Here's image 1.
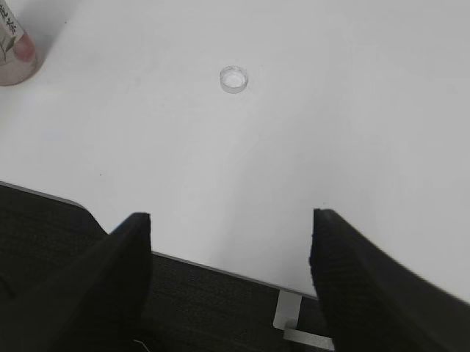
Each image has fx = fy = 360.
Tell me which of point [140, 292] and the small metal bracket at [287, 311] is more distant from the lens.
small metal bracket at [287, 311]

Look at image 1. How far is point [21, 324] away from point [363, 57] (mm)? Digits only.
449

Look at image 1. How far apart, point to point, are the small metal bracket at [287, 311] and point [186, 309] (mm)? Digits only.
295

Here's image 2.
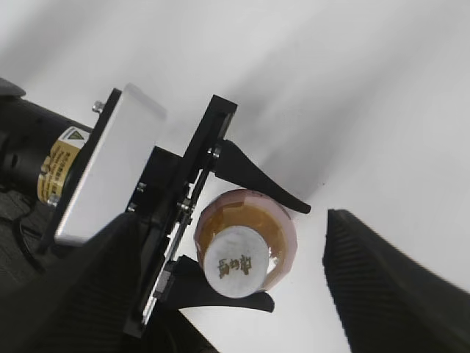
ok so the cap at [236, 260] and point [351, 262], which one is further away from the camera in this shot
cap at [236, 260]

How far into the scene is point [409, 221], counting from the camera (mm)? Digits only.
362

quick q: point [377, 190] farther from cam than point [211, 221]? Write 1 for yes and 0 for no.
1

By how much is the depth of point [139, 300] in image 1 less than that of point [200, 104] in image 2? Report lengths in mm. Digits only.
282

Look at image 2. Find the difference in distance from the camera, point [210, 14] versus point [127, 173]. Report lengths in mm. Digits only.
236

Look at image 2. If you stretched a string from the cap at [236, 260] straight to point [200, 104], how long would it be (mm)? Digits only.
254

